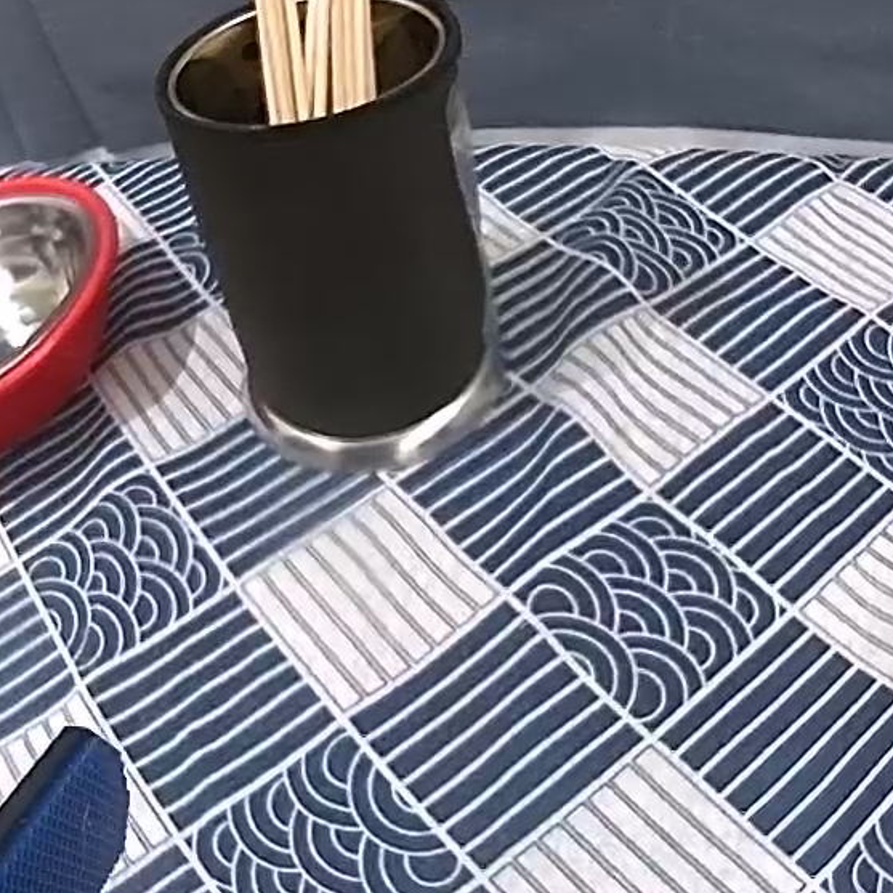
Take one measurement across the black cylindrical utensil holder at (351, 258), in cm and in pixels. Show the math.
Real span ~ 9.7 cm
Edges: (207, 247), (475, 217)
Span in pixels = sqrt((475 - 207)**2 + (247 - 217)**2) = 270 px
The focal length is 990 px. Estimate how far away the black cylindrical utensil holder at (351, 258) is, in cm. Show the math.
Distance = focal length * real span / span in pixels = 990 * 9.7 / 270 = 35.6 cm
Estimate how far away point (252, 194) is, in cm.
30.8
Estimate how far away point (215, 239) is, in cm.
33.9
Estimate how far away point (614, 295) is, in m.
0.450
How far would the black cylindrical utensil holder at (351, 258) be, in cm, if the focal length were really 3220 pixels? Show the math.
Distance = focal length * real span / span in pixels = 3220 * 9.7 / 270 = 115.7 cm
